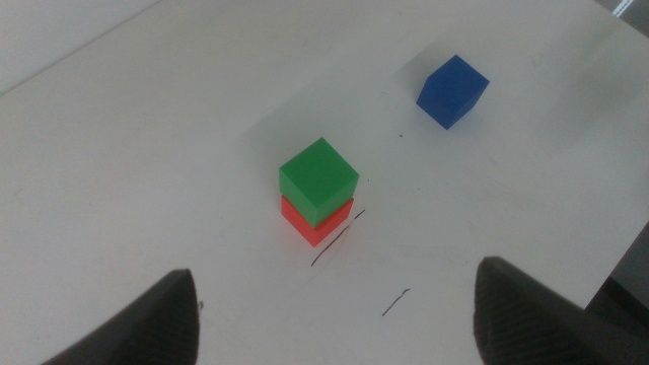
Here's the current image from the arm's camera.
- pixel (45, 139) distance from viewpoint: 0.520 m
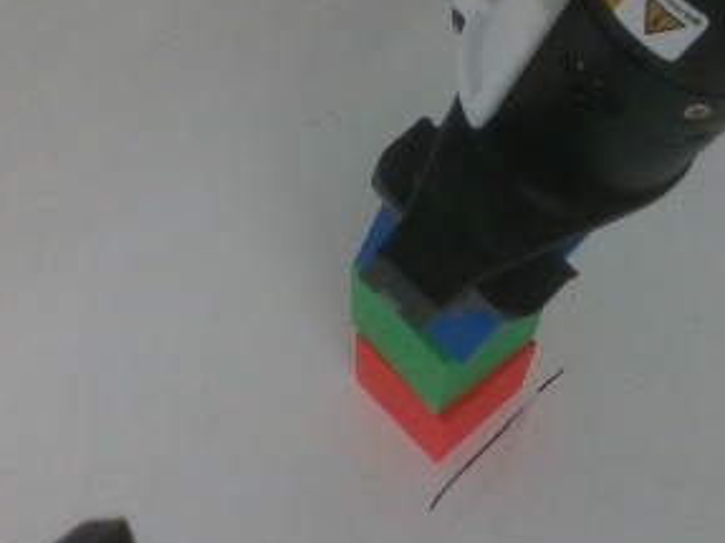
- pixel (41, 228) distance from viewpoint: 0.538 m
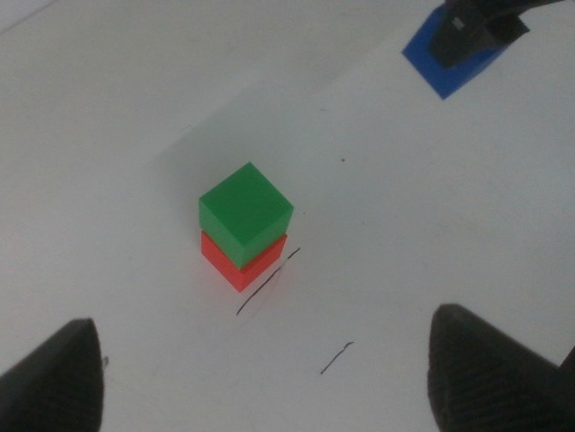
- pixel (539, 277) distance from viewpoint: 0.518 m
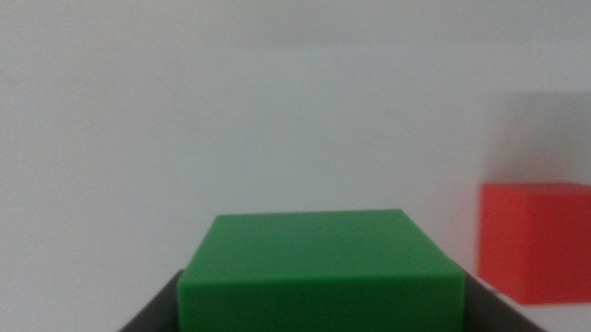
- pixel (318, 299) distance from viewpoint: 0.093 m
